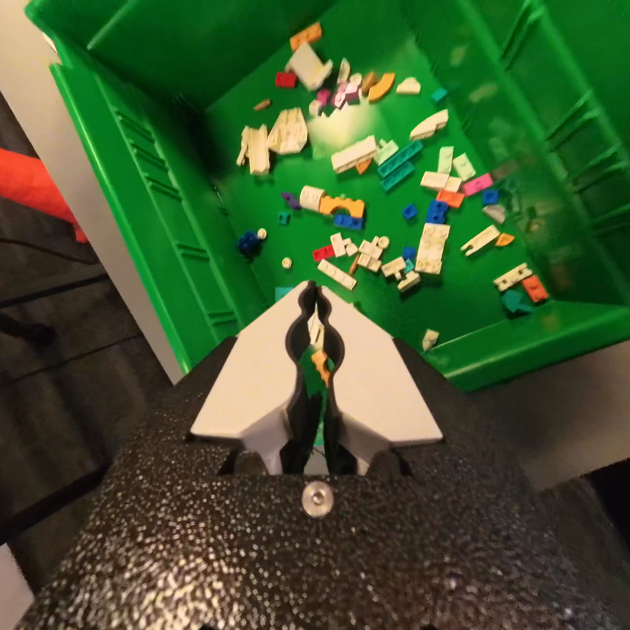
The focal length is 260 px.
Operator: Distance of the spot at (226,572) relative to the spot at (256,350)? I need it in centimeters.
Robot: 5.6cm
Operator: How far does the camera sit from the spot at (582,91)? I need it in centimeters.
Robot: 10.5cm
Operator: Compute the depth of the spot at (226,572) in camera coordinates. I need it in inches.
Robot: 1.6in
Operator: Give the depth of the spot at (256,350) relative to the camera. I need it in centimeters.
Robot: 9.0cm
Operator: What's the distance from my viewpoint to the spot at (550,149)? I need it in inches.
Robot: 5.0in
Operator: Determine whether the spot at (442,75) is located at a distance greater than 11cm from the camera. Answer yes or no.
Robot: yes
